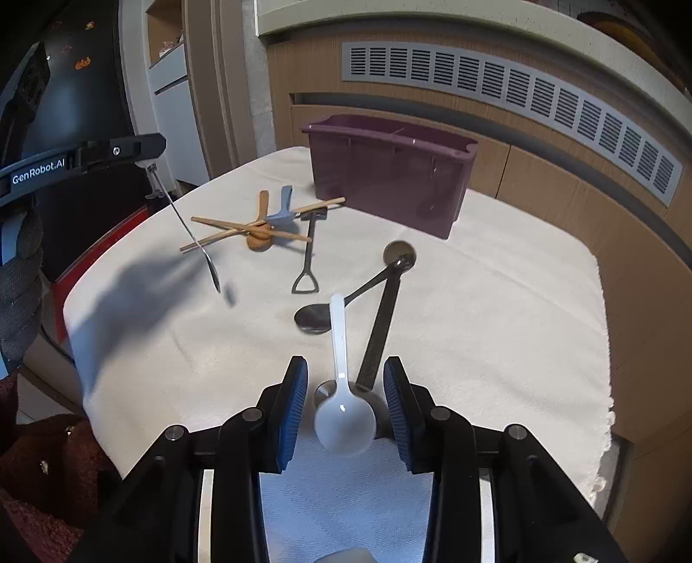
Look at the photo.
Looking through the camera, the purple caddy near column 389, row 173 is about 0.254 meters away.
Looking through the camera, the cloth-covered table near column 497, row 312 is about 0.209 meters away.
The camera's distance to the white spoon near column 343, row 415 comes out to 0.117 meters.
From the cloth-covered table near column 497, row 312 to the purple caddy near column 389, row 173 it is 0.173 meters.
Of the spot at column 373, row 196 and the spot at column 364, row 466, the one nearer the lens is the spot at column 364, row 466.
